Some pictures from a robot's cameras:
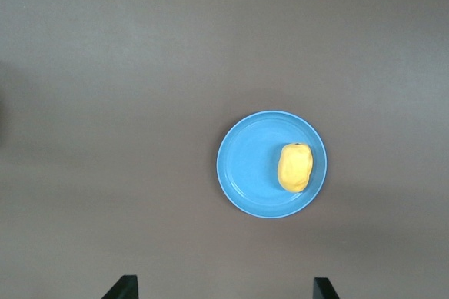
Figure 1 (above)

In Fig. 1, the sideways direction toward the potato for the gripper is right.
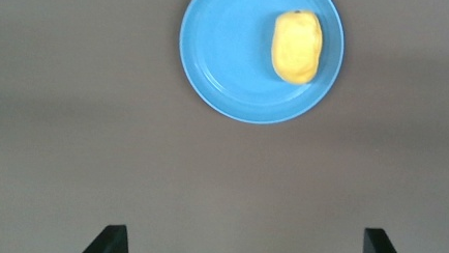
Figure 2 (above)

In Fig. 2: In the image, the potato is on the right.
